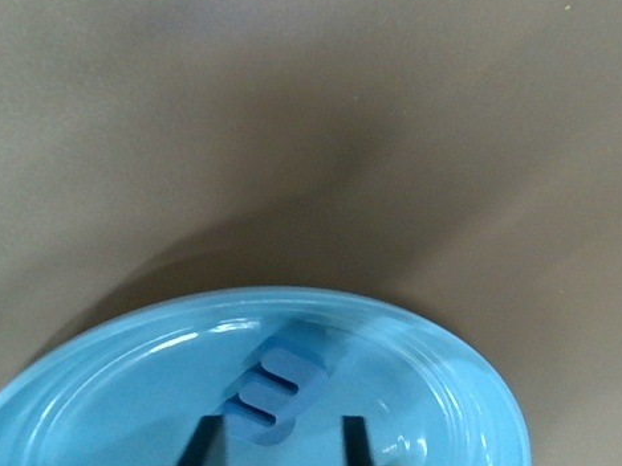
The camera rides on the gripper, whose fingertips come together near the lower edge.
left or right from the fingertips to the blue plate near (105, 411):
left
